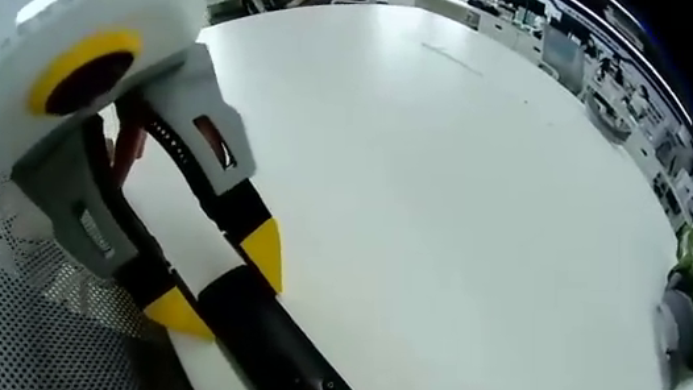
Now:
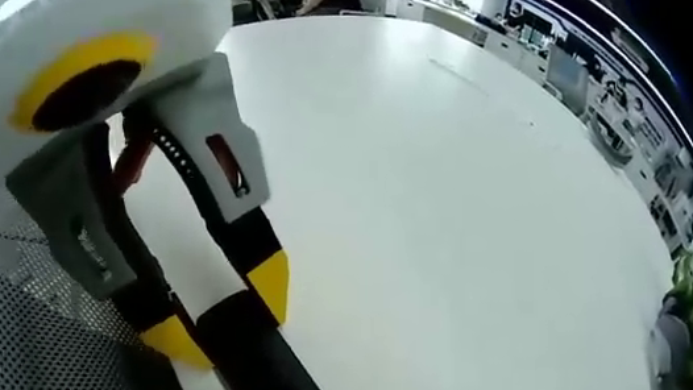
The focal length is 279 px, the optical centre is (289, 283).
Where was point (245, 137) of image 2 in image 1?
[229, 116]
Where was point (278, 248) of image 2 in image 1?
[268, 216]
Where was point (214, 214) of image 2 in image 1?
[205, 188]
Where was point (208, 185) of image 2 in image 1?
[201, 158]
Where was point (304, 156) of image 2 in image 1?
[300, 138]
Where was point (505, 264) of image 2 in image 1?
[503, 236]
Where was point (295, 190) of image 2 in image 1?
[291, 170]
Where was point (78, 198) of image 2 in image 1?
[80, 175]
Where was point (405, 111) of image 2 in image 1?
[399, 93]
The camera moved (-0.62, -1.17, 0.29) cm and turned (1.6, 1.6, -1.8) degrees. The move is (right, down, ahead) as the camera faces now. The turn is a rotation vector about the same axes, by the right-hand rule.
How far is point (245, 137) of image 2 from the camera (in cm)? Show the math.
In image 1: (229, 116)
Lens distortion: too large to triangulate
Depth ≈ 9.7 cm
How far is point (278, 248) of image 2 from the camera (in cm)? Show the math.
In image 1: (268, 216)
Lens distortion: small
With the camera's turn undone = (268, 216) rotated by (-1.6, -1.6, 1.8) degrees = (262, 223)
Disparity in y = 223 - 248 = -25 px
Pixels from centre = 223 - 283 = -60 px
Depth = (focal length * move down - pixels from centre * move ahead) / disparity = (279 * (-1.17) - (-60) * 0.29) / (-25) = (-326.43 - (-17.4)) / (-25) = -309.03 / (-25) = 12.4 cm
